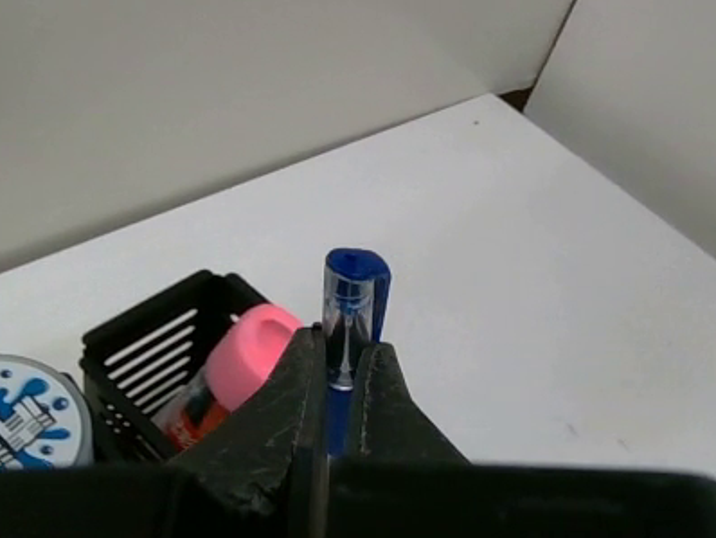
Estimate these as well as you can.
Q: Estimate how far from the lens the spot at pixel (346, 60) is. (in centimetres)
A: 53.4
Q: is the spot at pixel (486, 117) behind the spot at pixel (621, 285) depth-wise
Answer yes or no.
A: yes
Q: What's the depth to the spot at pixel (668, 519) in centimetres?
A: 3.2
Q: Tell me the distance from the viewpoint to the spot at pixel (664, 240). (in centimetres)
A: 64.7
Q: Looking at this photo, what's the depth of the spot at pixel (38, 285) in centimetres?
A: 43.0
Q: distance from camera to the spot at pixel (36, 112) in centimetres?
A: 37.5
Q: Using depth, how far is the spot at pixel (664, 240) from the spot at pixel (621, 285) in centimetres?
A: 10.0
